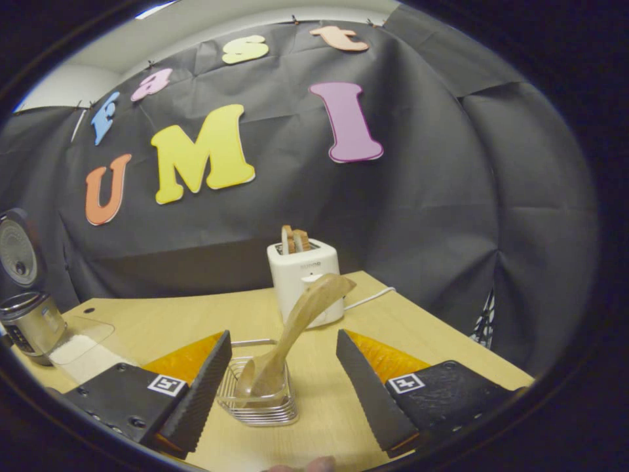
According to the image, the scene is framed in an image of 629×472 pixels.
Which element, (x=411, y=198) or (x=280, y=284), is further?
(x=411, y=198)

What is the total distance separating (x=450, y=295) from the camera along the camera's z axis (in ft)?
1.737

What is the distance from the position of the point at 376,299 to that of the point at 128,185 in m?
0.885

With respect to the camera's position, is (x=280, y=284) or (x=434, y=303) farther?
(x=434, y=303)

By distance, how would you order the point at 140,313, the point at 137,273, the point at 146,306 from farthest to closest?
the point at 137,273
the point at 146,306
the point at 140,313

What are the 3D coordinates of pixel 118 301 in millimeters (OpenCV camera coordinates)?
(-742, 273, 527)

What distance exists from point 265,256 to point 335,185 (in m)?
0.289

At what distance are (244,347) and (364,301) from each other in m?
0.266

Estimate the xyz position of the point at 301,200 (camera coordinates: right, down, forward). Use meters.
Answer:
(-0.032, -0.104, 0.552)

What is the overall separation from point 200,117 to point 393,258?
0.780 meters

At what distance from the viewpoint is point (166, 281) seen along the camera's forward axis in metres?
0.578

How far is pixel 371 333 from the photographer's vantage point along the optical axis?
31.7cm

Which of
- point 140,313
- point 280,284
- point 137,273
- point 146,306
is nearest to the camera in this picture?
point 280,284

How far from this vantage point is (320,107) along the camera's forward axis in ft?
1.666

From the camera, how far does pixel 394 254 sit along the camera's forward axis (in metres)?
0.596

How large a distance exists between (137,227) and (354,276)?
0.731 meters

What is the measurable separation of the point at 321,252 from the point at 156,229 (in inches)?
21.28

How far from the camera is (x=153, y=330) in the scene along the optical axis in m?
0.354

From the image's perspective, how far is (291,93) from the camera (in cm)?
52.1

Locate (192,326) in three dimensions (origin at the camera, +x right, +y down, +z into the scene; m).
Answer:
(-0.272, 0.232, 0.388)

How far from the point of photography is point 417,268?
1.881ft

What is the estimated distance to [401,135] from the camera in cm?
53.4
